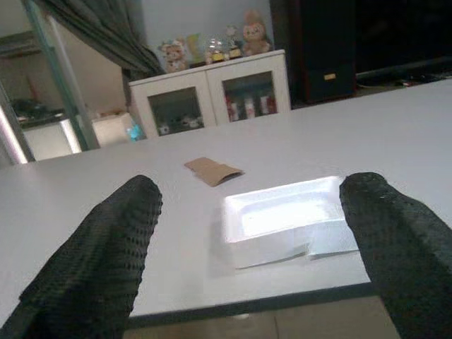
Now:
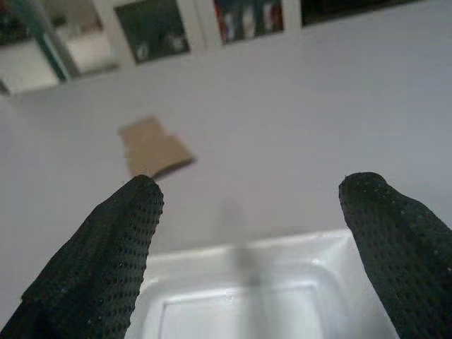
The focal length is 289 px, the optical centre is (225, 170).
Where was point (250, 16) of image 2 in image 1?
[251, 105]
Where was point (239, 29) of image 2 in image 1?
[242, 113]
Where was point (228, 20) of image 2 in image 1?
[234, 108]
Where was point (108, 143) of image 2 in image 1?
[178, 171]
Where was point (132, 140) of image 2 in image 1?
[196, 168]
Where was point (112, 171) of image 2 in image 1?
[190, 182]
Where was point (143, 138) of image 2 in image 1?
[204, 166]
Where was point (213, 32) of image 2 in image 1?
[223, 114]
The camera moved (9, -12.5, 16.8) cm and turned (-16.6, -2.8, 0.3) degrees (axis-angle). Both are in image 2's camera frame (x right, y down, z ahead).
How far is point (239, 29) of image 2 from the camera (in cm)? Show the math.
In image 1: (242, 113)
Lens distortion: small
With the camera's turn undone = (242, 113) rotated by (16.6, 2.8, -0.3) degrees = (258, 17)
Shift in x = 258 − 239 = 19 px
Pixels from centre = 258 − 225 = 33 px
Depth = (focal length × move right − pixels from centre × move ahead) ÷ shift = (289 × 9 − 33 × 16.8) ÷ 19 = (2601 − 554.4) ÷ 19 = 2046.6 ÷ 19 = 107.7 cm
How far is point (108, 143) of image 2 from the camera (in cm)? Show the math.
In image 1: (178, 171)
Lens distortion: small
With the camera's turn undone = (178, 171) rotated by (16.6, 2.8, -0.3) degrees = (191, 85)
Shift in x = 191 − 108 = 83 px
Pixels from centre = 191 − 225 = -34 px
Depth = (focal length × move right − pixels from centre × move ahead) ÷ shift = (289 × 9 − (-34) × 16.8) ÷ 83 = (2601 − (-571.2)) ÷ 83 = 3172.2 ÷ 83 = 38.2 cm
